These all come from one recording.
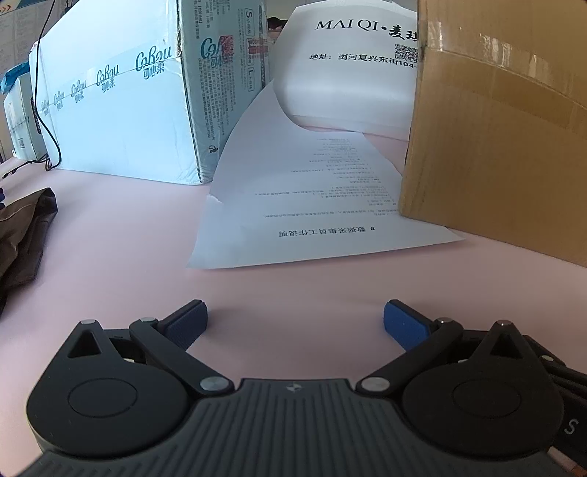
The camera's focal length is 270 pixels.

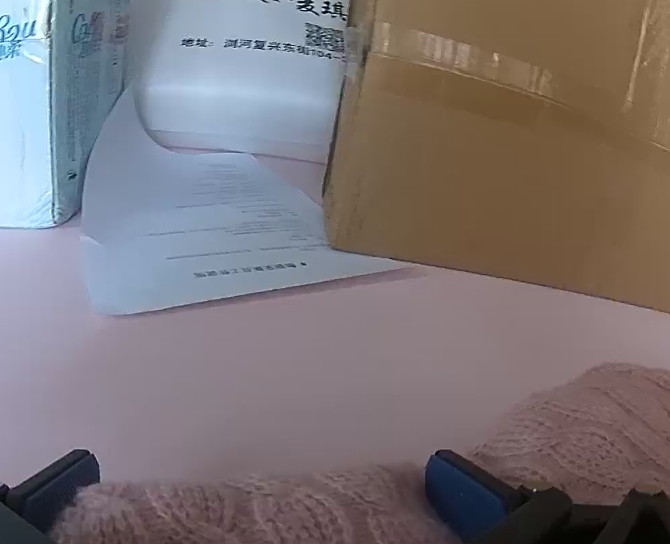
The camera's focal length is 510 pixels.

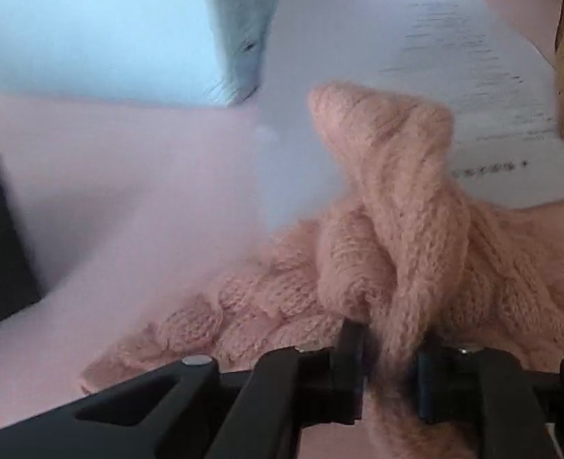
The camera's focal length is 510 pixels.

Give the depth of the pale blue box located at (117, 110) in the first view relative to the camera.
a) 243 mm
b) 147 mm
a)

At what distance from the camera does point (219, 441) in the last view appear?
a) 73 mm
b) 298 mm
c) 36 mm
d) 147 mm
a)

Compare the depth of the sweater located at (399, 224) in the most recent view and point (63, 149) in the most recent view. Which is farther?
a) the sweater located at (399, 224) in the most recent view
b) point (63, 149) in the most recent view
b)

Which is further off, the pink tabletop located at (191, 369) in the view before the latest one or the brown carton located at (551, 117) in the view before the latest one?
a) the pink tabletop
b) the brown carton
b)

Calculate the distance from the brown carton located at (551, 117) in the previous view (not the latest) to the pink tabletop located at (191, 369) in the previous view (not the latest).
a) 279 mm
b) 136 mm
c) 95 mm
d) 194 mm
a)

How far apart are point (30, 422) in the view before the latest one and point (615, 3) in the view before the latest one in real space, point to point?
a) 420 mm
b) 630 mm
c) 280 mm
a)

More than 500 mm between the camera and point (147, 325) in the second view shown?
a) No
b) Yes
a)

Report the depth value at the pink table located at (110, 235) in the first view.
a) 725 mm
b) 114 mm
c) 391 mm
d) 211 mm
d)

